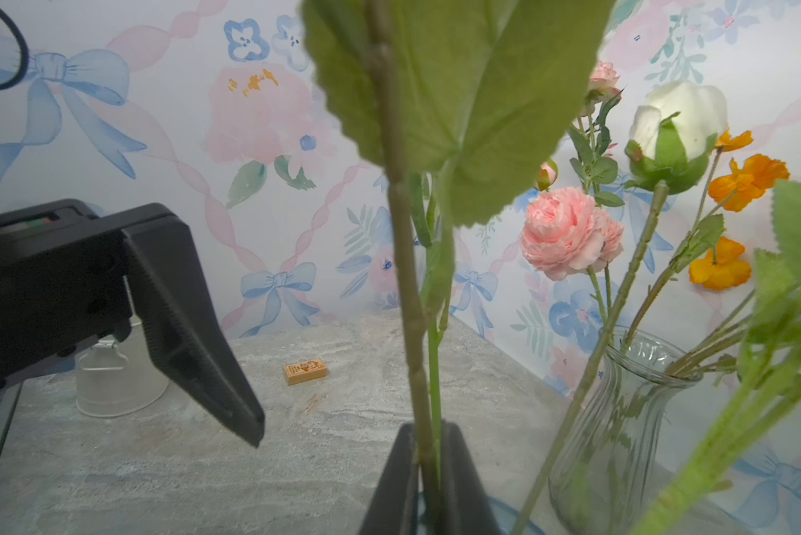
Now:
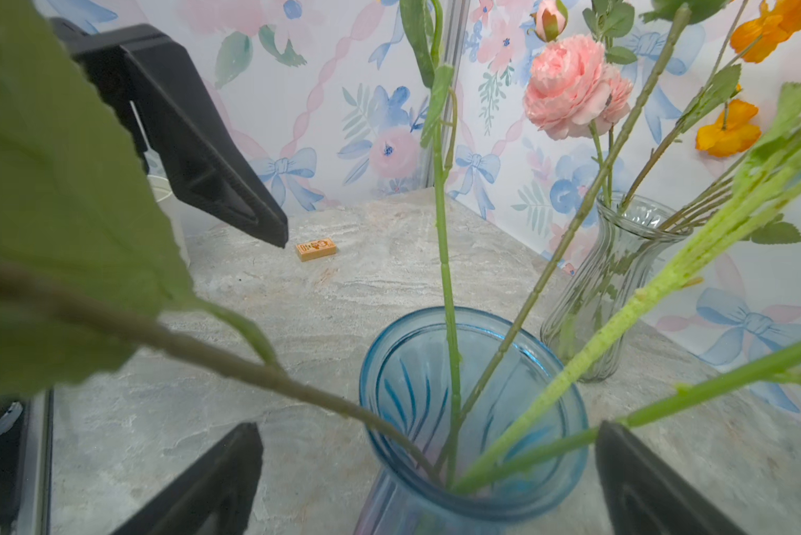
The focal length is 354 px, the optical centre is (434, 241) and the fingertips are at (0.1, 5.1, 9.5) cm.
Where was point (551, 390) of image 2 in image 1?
out of view
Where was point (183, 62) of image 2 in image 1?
[182, 241]
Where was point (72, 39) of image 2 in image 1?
[76, 225]
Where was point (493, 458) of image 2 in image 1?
out of view
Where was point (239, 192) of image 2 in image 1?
[215, 381]
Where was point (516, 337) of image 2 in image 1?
[524, 533]
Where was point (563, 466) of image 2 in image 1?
out of view
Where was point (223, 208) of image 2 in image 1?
[198, 389]
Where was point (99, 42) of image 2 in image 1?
[101, 228]
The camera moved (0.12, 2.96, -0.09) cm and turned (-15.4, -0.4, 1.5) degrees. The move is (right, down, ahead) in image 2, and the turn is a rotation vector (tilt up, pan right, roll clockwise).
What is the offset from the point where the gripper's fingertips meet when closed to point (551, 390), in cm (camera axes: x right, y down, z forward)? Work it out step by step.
Same point in image 1: out of view, so can't triangulate
Depth ~ 17.0 cm
Right of the camera ~ 5.7 cm
Down from the camera ~ 6.7 cm
Offset = (right, down, depth) - fingertips = (5.7, 6.7, 17.0) - (0.1, 5.1, 9.5) = (5.6, 1.6, 7.5) cm
Between the fingers? no
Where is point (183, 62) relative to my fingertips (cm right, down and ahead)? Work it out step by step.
Same point in image 1: (182, 241)
Lens distortion: small, but non-square pixels can throw off triangulation
Depth ~ 13.4 cm
Right of the camera ~ -9.5 cm
Down from the camera ~ -6.3 cm
Offset = (right, down, depth) - fingertips = (-9.5, -6.3, 13.4) - (0.1, 5.1, 9.5) = (-9.6, -11.4, 3.9) cm
Between the fingers? no
